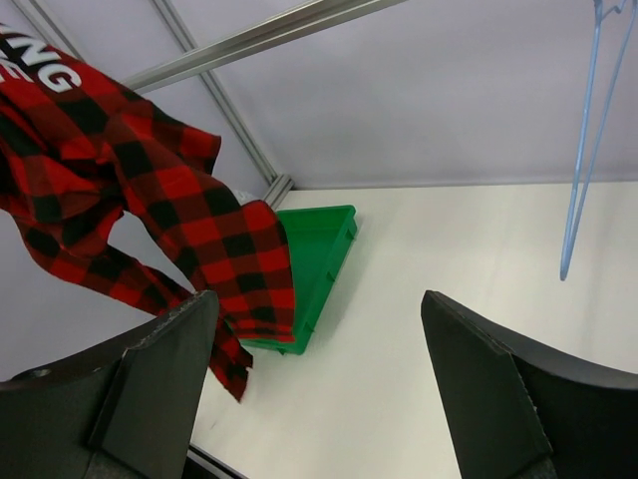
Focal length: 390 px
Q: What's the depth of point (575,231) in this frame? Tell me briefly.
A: The camera sees point (575,231) at a depth of 65.8 cm.
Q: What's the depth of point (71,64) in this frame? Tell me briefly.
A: The camera sees point (71,64) at a depth of 40.3 cm.
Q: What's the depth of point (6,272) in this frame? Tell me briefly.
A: The camera sees point (6,272) at a depth of 69.8 cm.
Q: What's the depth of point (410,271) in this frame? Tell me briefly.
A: The camera sees point (410,271) at a depth of 77.5 cm.
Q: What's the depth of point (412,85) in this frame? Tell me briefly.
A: The camera sees point (412,85) at a depth of 78.8 cm.
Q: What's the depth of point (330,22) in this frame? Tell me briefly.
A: The camera sees point (330,22) at a depth of 43.8 cm.
